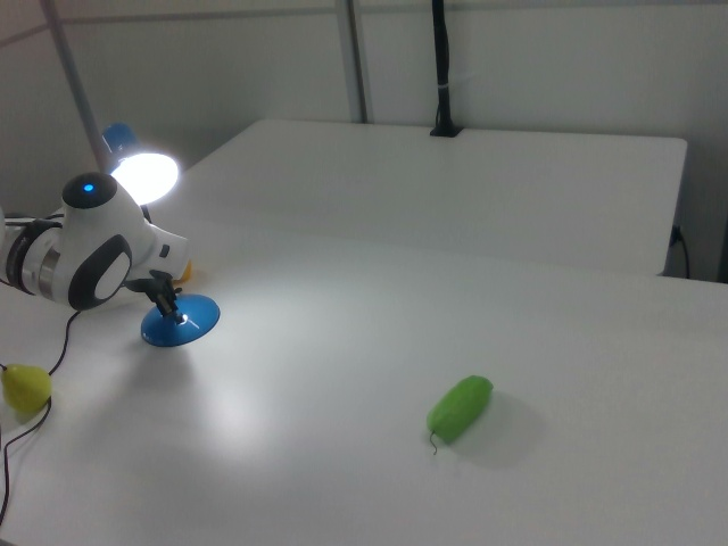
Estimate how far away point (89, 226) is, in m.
0.89
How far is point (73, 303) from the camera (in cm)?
90.0
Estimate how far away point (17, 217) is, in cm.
93.8
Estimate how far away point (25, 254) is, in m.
0.90
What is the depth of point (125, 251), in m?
0.93
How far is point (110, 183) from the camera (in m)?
0.91
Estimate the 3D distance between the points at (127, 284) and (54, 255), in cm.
18.3
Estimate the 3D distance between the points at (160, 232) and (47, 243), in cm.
17.4
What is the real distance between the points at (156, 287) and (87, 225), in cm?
21.5
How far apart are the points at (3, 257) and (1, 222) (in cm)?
21.3
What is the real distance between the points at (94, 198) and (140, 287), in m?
0.21
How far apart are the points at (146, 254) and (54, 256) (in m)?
0.14
